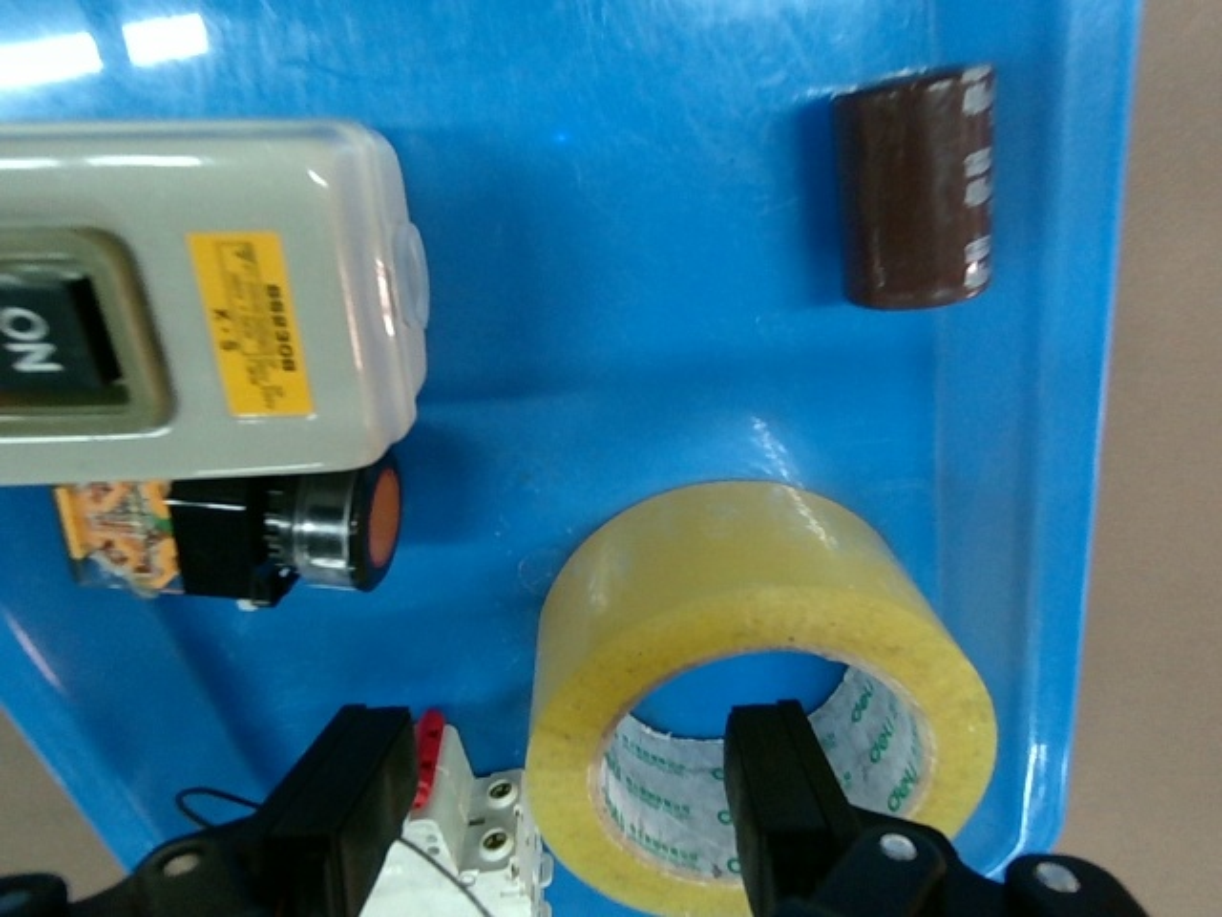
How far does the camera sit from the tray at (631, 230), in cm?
Maybe 16.4cm.
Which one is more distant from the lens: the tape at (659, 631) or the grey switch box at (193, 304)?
My answer is the tape.
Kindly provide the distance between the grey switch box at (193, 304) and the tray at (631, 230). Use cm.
8.9cm or so.
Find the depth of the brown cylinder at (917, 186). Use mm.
140mm.
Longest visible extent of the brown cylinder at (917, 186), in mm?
43mm or so.
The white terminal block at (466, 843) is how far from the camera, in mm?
I'd estimate 214mm.
